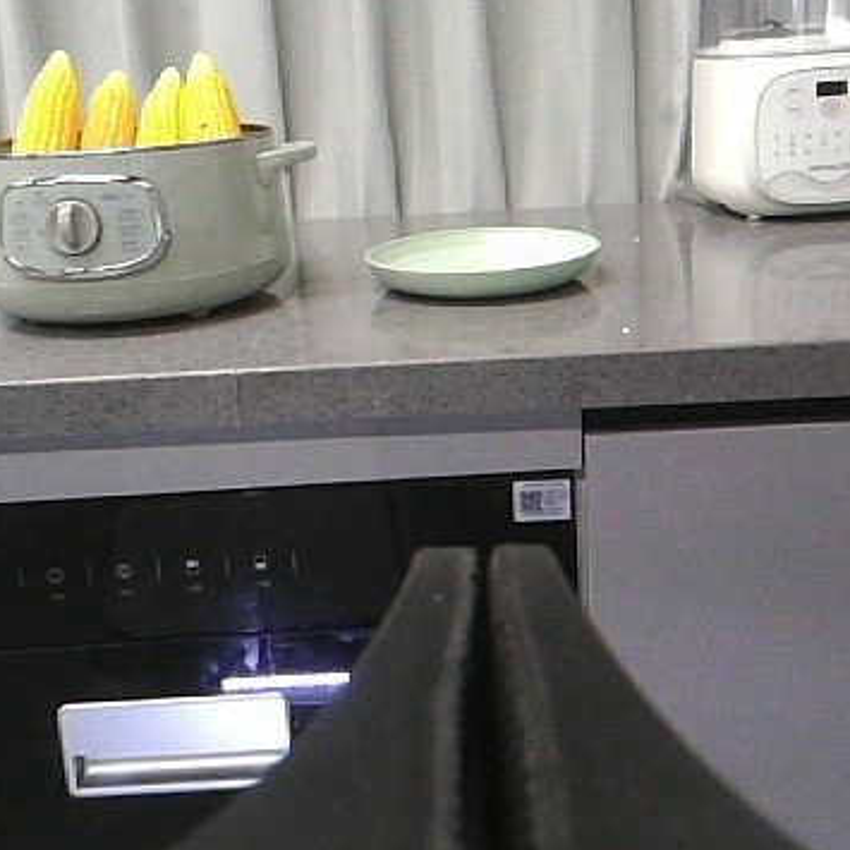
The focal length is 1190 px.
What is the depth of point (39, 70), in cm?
134.0
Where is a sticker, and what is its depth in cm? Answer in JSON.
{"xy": [542, 501], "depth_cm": 81.7}
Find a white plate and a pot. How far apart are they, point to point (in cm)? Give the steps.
White plate: pixel (420, 274), depth ≈ 91.1 cm
Pot: pixel (120, 233), depth ≈ 84.9 cm
Difference across the image ≈ 21.0 cm
Depth difference = 91.1 - 84.9 = 6.2 cm
Total distance = sqrt(difference across the image^2 + depth difference^2) = sqrt(21.0^2 + 6.2^2) = 21.9 cm
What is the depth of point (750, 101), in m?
1.165
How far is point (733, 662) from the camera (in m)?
0.848
